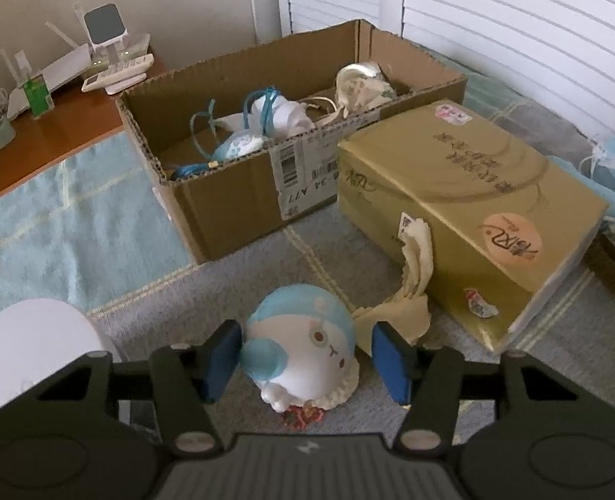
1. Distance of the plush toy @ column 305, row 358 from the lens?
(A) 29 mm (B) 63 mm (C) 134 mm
C
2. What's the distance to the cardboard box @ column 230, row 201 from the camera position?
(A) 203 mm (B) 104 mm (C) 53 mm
A
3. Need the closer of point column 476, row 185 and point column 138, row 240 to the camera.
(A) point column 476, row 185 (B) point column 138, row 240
A
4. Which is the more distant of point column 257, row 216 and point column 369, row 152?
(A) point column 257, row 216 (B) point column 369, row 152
A
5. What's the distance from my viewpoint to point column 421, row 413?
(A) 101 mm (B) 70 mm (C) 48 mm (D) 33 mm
B
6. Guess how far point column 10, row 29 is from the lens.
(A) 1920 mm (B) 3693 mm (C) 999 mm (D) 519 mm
D
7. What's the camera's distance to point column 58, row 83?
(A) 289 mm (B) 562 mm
B
